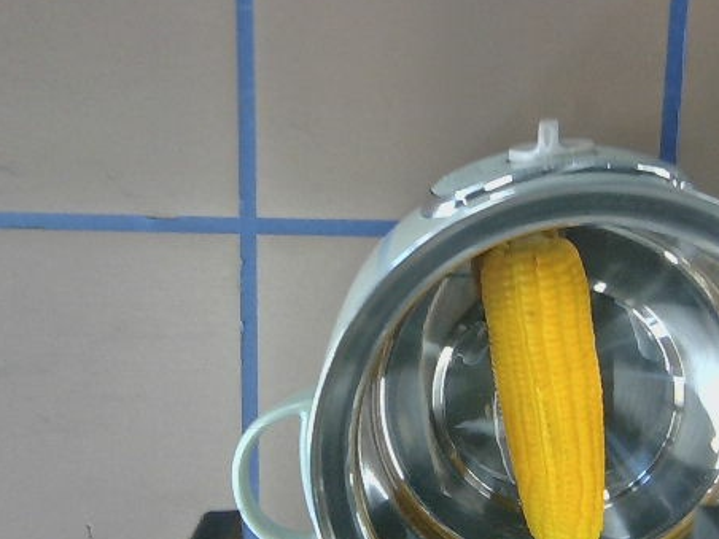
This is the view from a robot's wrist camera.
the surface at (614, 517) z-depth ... 38.9 centimetres.
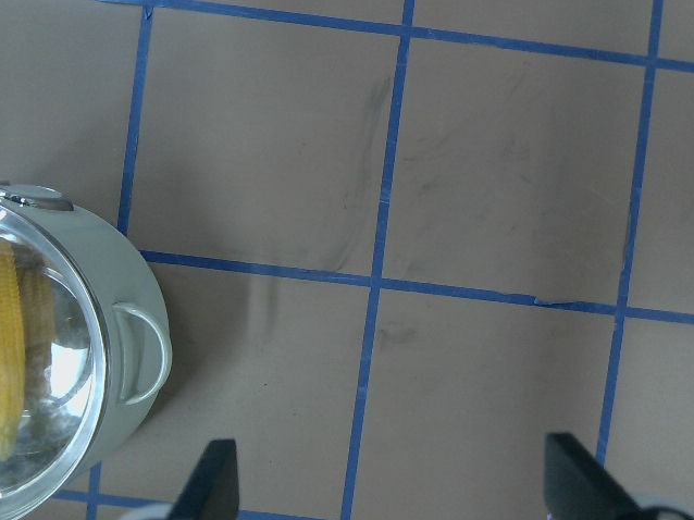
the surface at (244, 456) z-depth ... 48.6 centimetres.
